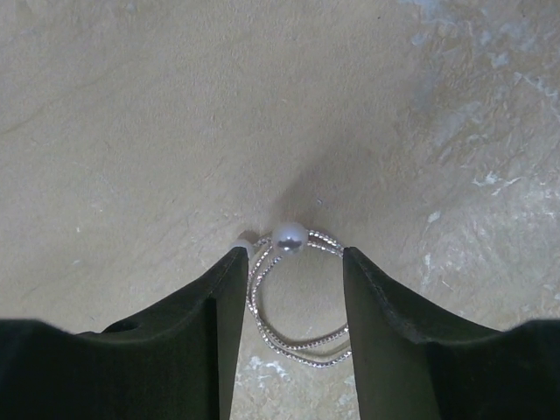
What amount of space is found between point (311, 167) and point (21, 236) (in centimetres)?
14.9

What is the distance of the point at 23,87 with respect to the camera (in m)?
0.177

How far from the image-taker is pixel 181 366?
0.214ft

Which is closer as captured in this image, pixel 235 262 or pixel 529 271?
pixel 235 262

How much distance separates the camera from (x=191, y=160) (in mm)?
171

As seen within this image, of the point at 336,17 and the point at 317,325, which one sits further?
the point at 317,325

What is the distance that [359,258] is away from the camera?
0.126 meters

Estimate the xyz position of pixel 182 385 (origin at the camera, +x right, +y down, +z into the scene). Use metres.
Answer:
(-0.017, 0.031, 0.066)

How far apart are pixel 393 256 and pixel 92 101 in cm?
15.0

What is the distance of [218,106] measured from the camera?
0.537ft

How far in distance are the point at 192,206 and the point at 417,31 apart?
0.118 metres

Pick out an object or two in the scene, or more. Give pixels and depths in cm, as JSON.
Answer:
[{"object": "pearl", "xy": [289, 237], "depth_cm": 17.0}]

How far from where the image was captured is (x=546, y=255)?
153 millimetres

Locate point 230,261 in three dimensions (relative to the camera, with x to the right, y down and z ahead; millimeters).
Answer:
(-16, 17, 125)

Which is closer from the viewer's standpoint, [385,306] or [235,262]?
[385,306]

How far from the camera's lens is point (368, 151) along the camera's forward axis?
157 millimetres

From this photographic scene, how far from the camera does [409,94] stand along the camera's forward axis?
15.0 centimetres

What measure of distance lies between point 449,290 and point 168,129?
0.468ft
